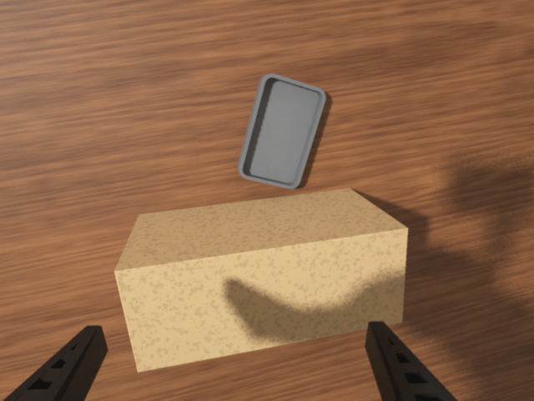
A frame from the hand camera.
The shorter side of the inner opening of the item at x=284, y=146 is 4.1 centimeters.
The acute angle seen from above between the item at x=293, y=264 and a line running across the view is 4 degrees.
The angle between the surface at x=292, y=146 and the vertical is 90 degrees.
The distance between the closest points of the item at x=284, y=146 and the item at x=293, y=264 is 0.8 centimeters.
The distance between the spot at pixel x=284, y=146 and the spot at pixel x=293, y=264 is 9.6 centimeters.
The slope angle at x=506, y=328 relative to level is 0 degrees.
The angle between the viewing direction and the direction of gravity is 21 degrees.
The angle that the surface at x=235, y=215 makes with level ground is 90 degrees.
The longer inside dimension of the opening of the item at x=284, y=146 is 6.7 centimeters.
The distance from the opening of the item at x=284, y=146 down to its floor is 0.8 centimeters.
